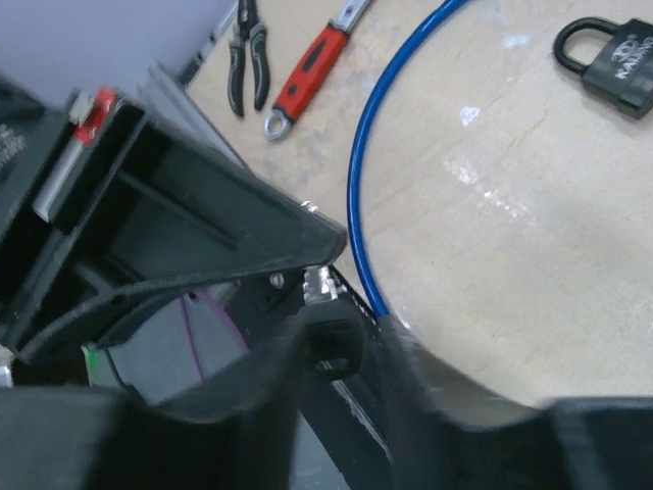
**Does the red-handled wrench at (314,65) fall short of being as far from the camera as the padlock at (648,53)? Return JSON.**
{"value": "no"}

**Turning the picture a quarter turn counterclockwise, is the red-handled wrench at (314,65) then below or above the padlock at (648,53)? Return JSON.**
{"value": "below"}

**If the camera may only move in a straight line, which of the padlock at (648,53) or the red-handled wrench at (314,65) is the longer trip to bump? Return JSON.**
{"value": "the red-handled wrench"}

**Cutting a strip off one side of this photo to lose the red-handled wrench at (314,65) but keep the padlock at (648,53), which side should I cut, right or left? Return JSON.**
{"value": "left"}

